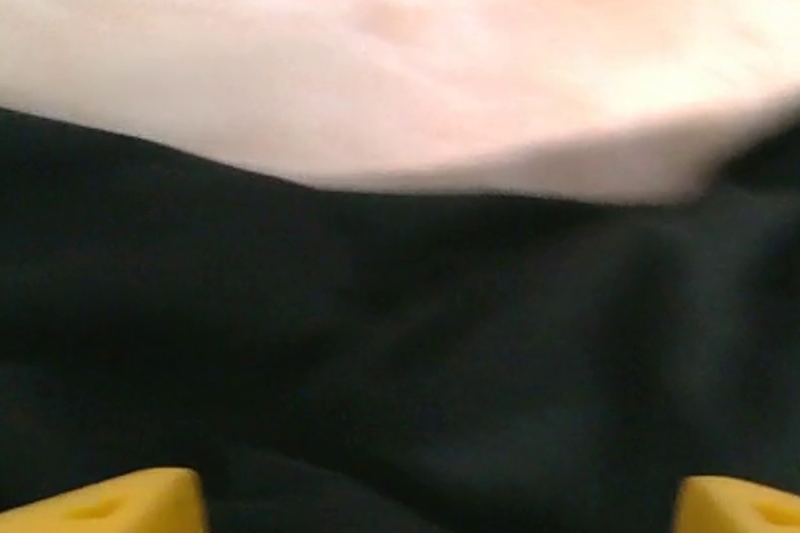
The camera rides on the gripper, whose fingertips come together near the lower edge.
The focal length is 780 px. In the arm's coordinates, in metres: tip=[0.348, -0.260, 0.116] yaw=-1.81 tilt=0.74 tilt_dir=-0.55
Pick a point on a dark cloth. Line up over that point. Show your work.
Dark cloth: at (443, 405)
Where the gripper would land: (353, 478)
Error right in the picture ≈ 0.018 m
Error up in the picture ≈ 0.015 m
Picture right, in the arm's axes = (cos(yaw), sin(yaw)) = (cos(-1.81), sin(-1.81)) = (-0.237, -0.972)
Picture up, in the arm's axes = (-sin(yaw), cos(yaw)) = (0.972, -0.237)
Move = error right × picture right + error up × picture up = 0.018 × (-0.237, -0.972) + 0.015 × (0.972, -0.237) = (0.010, -0.021) m
Target = tip + move = (0.348, -0.260) + (0.010, -0.021) = (0.358, -0.281) m
Length of the move = √(0.010² + (-0.021)²) = 0.023 m
Lined up before moving (within 0.02 m)? 0.023 ≥ 0.02, so no
